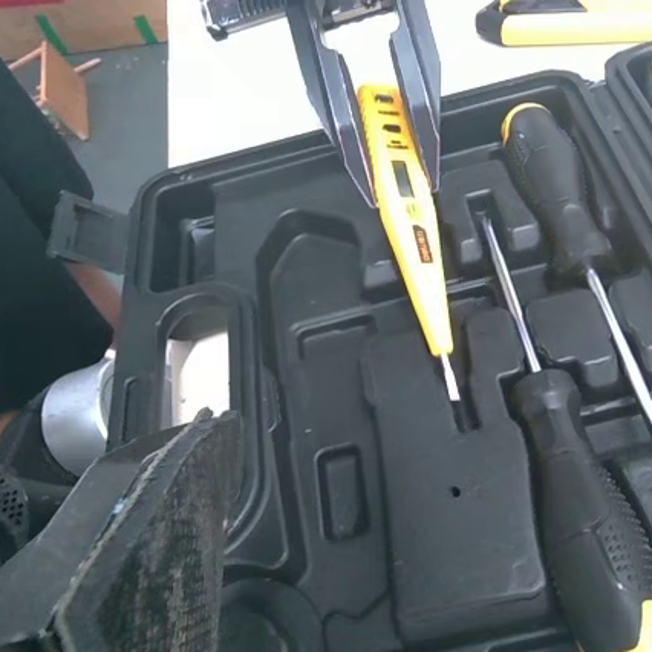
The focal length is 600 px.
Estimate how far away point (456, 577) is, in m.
0.155
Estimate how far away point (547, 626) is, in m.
0.152
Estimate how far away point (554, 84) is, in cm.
23.9
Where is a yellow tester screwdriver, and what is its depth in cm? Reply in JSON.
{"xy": [403, 192], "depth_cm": 19.9}
